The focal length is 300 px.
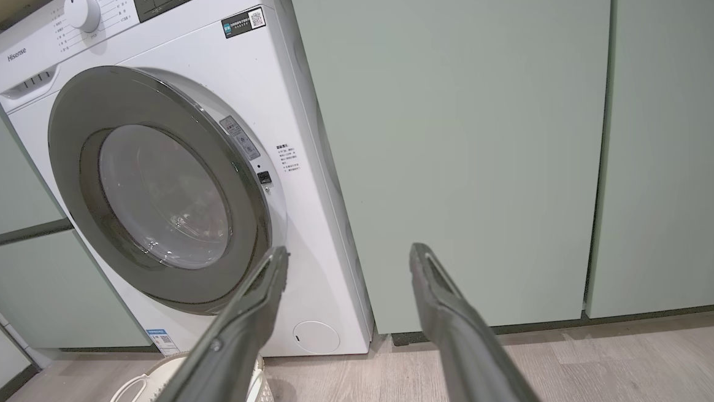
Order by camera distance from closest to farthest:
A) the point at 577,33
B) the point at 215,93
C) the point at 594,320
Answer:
the point at 577,33 < the point at 215,93 < the point at 594,320

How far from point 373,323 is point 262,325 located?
720mm

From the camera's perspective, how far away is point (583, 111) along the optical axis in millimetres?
448

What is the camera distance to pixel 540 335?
679mm

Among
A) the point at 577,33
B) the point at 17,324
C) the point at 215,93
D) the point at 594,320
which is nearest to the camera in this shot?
the point at 577,33

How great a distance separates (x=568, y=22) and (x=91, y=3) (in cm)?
72.7

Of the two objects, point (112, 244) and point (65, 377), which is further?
point (65, 377)

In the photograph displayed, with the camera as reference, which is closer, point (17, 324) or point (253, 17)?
point (253, 17)

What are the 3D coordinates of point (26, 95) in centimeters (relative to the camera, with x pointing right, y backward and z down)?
(-64.2, -52.8, -20.6)

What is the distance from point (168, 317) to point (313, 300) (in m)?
0.41

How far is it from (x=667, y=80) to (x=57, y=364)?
1.77 meters

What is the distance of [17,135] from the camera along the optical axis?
0.57 meters

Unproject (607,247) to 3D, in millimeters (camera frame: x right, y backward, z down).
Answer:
(443, -531, 82)

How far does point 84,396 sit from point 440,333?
122.6 centimetres

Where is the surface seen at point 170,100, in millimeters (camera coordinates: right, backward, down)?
(-295, -459, -159)

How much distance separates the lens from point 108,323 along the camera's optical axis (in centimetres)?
79.4

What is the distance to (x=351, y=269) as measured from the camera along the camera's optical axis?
0.62 meters

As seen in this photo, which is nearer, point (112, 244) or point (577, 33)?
point (577, 33)

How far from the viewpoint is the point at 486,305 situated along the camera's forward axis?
0.61 metres

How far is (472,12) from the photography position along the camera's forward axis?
411 mm

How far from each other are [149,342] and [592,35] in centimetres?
117.7

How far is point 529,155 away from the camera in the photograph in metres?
0.48

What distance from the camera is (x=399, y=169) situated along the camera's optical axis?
508 mm
